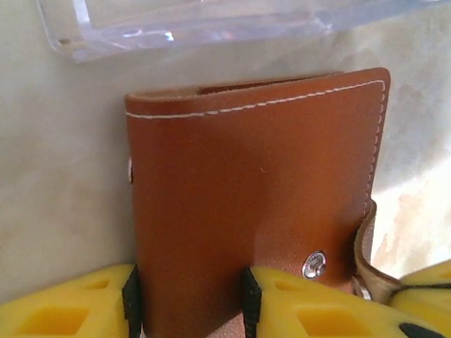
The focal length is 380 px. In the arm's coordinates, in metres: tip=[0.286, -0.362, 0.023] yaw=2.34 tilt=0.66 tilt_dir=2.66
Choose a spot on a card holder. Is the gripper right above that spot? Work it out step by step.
Card holder: at (254, 189)
Spot straight below the gripper: (192, 282)
Gap right in the image ≈ 0.009 m
Gap up in the image ≈ 0.026 m
Image right, in the arm's axes = (cos(yaw), sin(yaw)) = (cos(2.34), sin(2.34)) = (-0.696, 0.718)
Image up, in the arm's axes = (-sin(yaw), cos(yaw)) = (-0.718, -0.696)
Move = gap right × image right + gap up × image up = 0.009 × (-0.696, 0.718) + 0.026 × (-0.718, -0.696) = (-0.025, -0.012) m
New position = tip + move = (0.286, -0.362) + (-0.025, -0.012) = (0.261, -0.374) m
Length of the move = √((-0.025)² + (-0.012)²) = 0.028 m
Lined up (within 0.02 m)? 0.028 ≥ 0.02, so no
